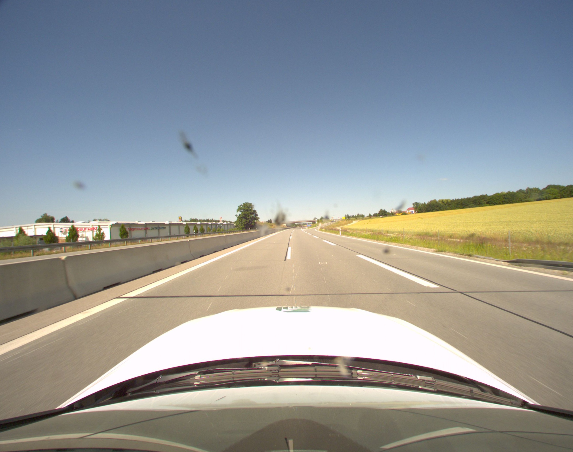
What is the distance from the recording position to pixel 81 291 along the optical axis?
516 centimetres

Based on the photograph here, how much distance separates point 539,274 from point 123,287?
11835 mm

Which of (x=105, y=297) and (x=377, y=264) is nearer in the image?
(x=105, y=297)

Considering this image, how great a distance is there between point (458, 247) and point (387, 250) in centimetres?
436

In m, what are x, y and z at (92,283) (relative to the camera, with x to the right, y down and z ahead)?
(-5.10, 1.50, 5.52)

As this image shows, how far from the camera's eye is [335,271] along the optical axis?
281 inches

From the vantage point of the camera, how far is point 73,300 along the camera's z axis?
485 centimetres

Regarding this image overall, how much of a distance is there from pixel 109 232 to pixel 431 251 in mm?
91367

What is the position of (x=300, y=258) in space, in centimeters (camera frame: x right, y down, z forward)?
(48, 158, 1012)

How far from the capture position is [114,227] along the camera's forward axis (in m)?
74.2

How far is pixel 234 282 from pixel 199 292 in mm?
1028

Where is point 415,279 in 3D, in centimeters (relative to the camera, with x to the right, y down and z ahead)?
(347, 150, 596)

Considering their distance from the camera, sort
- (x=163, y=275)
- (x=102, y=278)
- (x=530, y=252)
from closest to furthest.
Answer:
(x=102, y=278), (x=163, y=275), (x=530, y=252)

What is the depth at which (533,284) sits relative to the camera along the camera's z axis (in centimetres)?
531

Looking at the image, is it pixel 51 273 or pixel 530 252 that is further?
pixel 530 252

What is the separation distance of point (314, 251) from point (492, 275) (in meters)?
7.86

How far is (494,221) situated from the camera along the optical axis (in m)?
43.4

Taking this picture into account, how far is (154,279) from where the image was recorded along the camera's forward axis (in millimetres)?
6604

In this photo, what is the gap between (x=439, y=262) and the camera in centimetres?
842

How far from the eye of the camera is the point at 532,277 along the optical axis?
234 inches

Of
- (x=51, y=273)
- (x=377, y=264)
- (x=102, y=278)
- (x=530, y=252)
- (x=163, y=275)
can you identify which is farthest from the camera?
(x=530, y=252)

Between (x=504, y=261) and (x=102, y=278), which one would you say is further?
(x=504, y=261)

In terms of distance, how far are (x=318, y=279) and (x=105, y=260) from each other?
605cm
